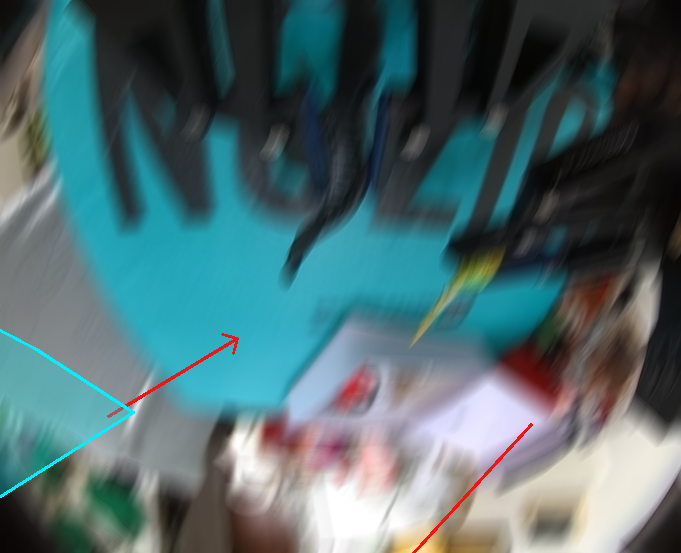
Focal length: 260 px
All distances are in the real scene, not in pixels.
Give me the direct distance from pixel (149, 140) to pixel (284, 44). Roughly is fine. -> 103 mm
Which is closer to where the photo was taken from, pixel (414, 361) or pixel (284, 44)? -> Pixel (284, 44)
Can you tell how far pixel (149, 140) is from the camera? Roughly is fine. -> 120 mm
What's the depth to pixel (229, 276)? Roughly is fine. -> 202 mm
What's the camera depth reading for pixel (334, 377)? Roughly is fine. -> 250 mm
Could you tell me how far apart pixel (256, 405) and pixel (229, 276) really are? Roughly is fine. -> 287 mm
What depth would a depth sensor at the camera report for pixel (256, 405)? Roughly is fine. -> 371 mm
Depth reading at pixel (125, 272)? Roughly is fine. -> 175 mm
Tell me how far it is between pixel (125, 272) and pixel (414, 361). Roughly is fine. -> 296 mm
